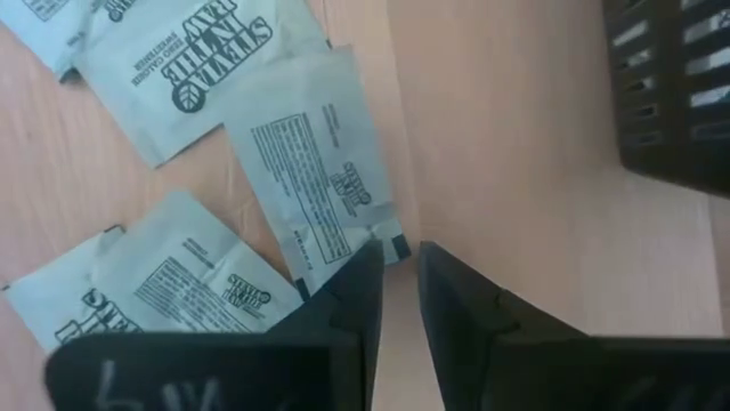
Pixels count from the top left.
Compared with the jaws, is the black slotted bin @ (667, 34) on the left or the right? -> Right, that's it.
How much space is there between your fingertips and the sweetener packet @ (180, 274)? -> The fingertips are 6.3 cm from the sweetener packet @ (180, 274).
